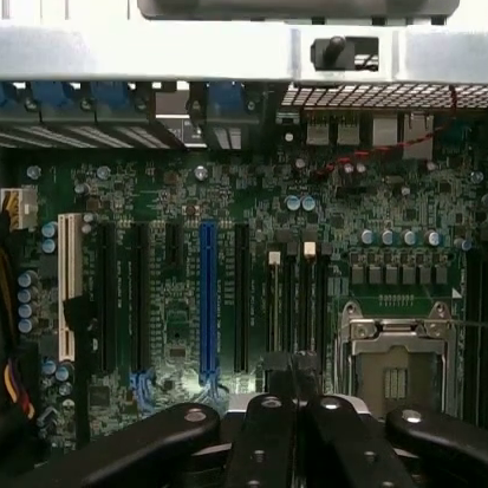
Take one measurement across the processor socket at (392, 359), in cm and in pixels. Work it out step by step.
Real size ≈ 7.5 cm
Edge pixels: (336, 359), (455, 359)
Size in the image = 455 - 336 = 119 px
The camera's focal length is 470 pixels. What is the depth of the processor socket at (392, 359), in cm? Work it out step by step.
Distance = focal length × real size / size in the image = 470 × 7.5 / 119 = 29.6 cm
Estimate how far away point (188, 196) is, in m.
0.28
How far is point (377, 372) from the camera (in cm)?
28.6
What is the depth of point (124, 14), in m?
0.29
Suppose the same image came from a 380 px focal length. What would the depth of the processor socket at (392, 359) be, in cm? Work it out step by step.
Distance = focal length × real size / size in the image = 380 × 7.5 / 119 = 23.9 cm
